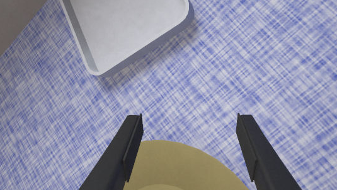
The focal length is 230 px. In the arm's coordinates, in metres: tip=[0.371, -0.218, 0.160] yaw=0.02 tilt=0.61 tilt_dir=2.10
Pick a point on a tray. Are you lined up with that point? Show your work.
Tray: at (123, 5)
Spot straight below the gripper: (231, 116)
Gap right in the image ~ -0.148 m
Gap up in the image ~ 0.153 m
Image right, in the arm's axes = (cos(yaw), sin(yaw)) = (cos(0.02), sin(0.02)) = (1.000, 0.020)
Image up, in the arm's axes = (-sin(yaw), cos(yaw)) = (-0.020, 1.000)
Move = gap right * image right + gap up * image up = -0.148 * (1.000, 0.020) + 0.153 * (-0.020, 1.000) = (-0.151, 0.150) m
New position = tip + move = (0.371, -0.218) + (-0.151, 0.150) = (0.220, -0.068) m
Distance to move = sqrt((-0.151)**2 + 0.150**2) = 0.213 m
Lined up (within 0.02 m)? 0.213 >= 0.02, so no
